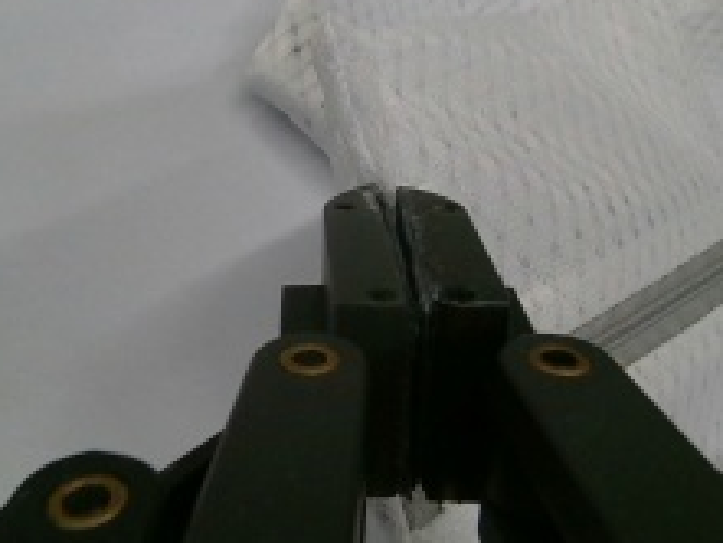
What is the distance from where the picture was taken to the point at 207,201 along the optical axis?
0.569 ft

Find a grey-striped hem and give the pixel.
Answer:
(672, 296)

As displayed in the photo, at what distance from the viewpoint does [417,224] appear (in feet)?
0.344

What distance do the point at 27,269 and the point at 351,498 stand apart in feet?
0.391

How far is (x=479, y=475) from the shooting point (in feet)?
0.292

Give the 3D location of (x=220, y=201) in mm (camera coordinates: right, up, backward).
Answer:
(-35, 18, -175)

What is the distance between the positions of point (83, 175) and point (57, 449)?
64mm

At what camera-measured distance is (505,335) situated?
0.280ft

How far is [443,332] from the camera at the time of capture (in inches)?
3.34

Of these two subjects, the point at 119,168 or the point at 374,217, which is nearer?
the point at 374,217

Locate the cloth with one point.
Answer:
(541,93)

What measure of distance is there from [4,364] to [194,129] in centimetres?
7.4

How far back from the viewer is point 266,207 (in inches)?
7.03

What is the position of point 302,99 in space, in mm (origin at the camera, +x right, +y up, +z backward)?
(-16, 46, -187)

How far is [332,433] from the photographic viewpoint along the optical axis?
0.216ft

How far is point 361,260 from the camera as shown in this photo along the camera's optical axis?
93mm

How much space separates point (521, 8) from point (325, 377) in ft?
0.680

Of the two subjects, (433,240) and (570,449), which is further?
(433,240)

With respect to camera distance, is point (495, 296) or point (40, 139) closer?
point (495, 296)
